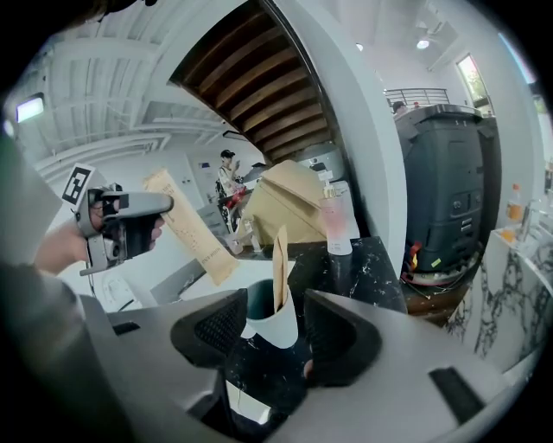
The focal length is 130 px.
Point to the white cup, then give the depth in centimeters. (277, 333), 15.6 centimeters
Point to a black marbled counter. (364, 259)
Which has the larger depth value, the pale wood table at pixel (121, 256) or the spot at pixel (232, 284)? This photo doesn't show any pale wood table.
